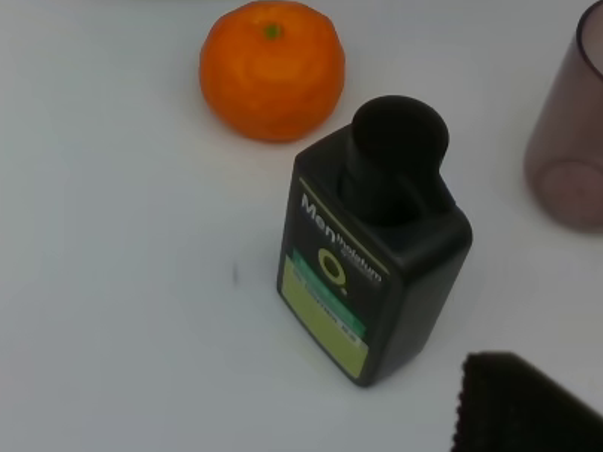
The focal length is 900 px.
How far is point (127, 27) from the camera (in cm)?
51.7
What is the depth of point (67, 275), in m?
0.42
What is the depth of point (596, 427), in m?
0.10
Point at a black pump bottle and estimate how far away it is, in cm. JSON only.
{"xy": [375, 250], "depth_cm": 31.6}
